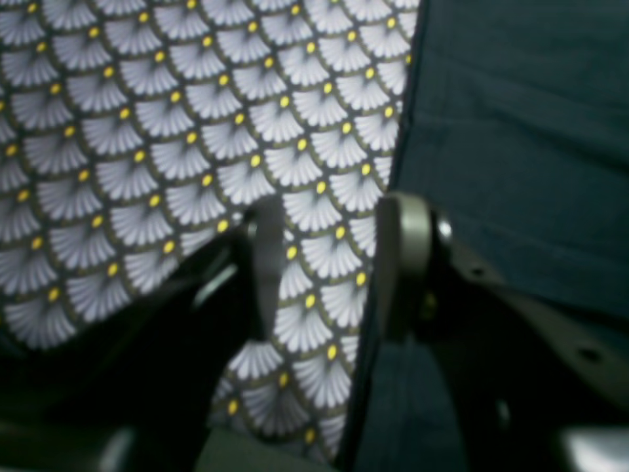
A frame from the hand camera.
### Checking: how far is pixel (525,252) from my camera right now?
Around 19.5cm.

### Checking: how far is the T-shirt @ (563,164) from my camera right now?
Around 20.9cm.

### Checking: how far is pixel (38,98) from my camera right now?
Around 20.3cm.

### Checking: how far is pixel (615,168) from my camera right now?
Around 20.9cm.

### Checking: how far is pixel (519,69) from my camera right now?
Around 22.2cm.

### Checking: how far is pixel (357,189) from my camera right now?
Around 20.0cm.

